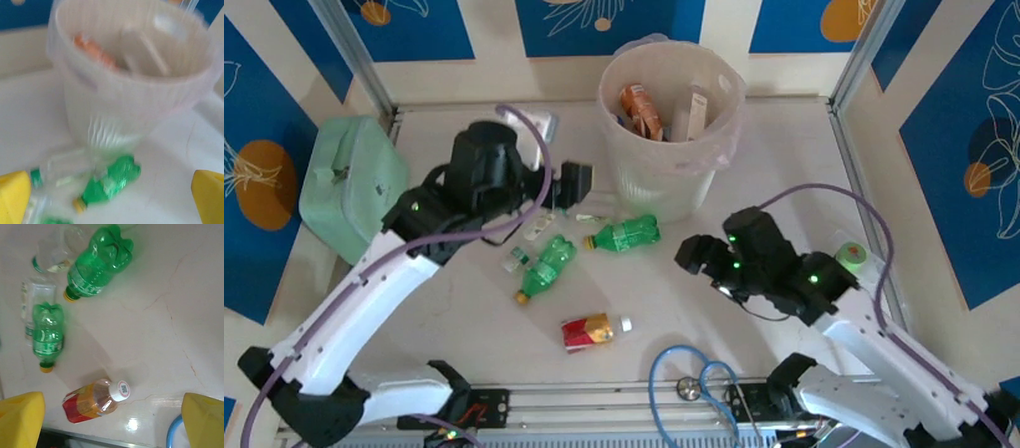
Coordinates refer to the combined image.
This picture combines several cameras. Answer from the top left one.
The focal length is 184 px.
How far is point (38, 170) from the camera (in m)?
0.380
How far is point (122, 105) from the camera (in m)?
0.252
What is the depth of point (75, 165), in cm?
38.8
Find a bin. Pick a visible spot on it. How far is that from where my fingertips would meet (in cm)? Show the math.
Where the fingertips would meet: at (110, 180), depth ≈ 9.4 cm
Bin: at (135, 107), depth ≈ 25.4 cm
Forward = object depth - fingertip depth = 25.4 - 9.4 = 16.0 cm
Right of the fingertips ≈ 3.7 cm
Down from the fingertips ≈ -4.1 cm
Straight-line distance = √(forward² + right² + down²) = √(16.0² + 3.7² + (-4.1)²) = 16.9 cm
